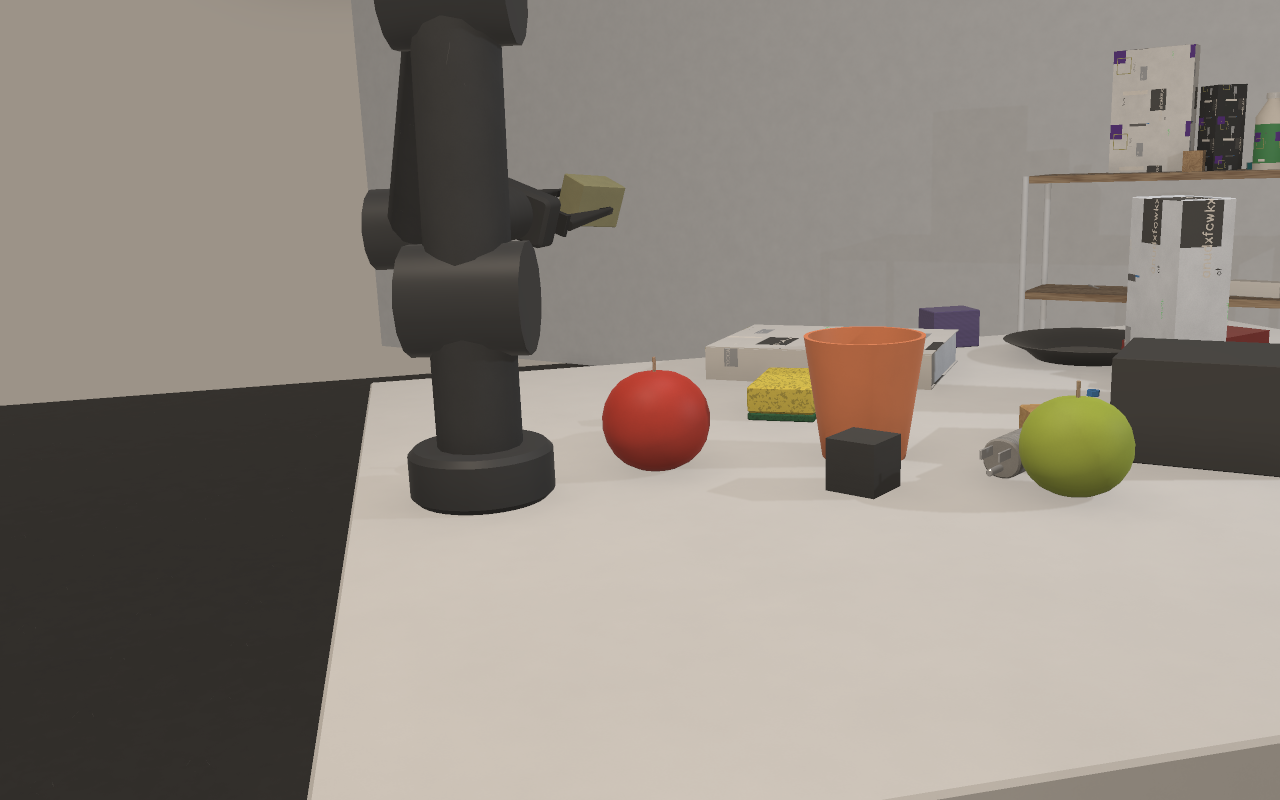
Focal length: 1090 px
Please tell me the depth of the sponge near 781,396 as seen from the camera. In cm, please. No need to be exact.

90 cm, roughly.

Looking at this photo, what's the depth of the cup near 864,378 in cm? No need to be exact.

The camera is 74 cm from the cup near 864,378.

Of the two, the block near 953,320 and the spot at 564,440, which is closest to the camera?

The spot at 564,440 is nearer the lens.

